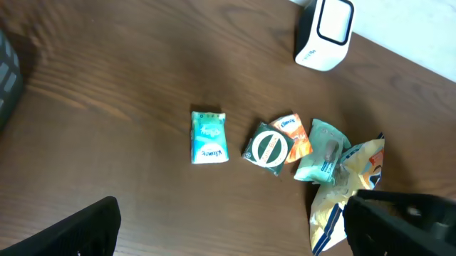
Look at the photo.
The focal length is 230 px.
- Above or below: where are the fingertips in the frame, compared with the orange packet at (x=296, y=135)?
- The fingertips appear below the orange packet at (x=296, y=135) in the frame.
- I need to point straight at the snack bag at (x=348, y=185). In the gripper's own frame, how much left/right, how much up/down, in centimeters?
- Move the gripper 18.9 centimeters right and 17.1 centimeters down.
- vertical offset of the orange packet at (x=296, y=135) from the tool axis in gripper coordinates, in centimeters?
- Go 10.9 centimeters down.
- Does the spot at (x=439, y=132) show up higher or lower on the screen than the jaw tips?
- In the picture, the spot at (x=439, y=132) appears higher than the jaw tips.
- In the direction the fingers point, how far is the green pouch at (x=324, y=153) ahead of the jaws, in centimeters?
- Looks like 26.1 centimeters.
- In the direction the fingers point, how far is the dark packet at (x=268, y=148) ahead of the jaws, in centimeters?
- Looks like 23.7 centimeters.
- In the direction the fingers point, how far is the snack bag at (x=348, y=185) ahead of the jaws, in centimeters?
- Looks like 21.8 centimeters.
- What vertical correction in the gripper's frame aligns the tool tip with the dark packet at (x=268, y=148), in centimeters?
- Move the gripper 11.3 centimeters down.
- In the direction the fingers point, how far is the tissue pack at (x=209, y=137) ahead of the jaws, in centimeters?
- Looks like 22.1 centimeters.
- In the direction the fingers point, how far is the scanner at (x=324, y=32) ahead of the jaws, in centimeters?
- Looks like 38.0 centimeters.
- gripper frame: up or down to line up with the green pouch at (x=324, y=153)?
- The gripper should go down.
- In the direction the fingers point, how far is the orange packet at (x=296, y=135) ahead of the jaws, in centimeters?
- Looks like 27.3 centimeters.
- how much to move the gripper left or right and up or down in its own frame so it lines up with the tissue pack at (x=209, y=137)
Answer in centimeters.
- Shift 3.0 centimeters left and 8.5 centimeters down.
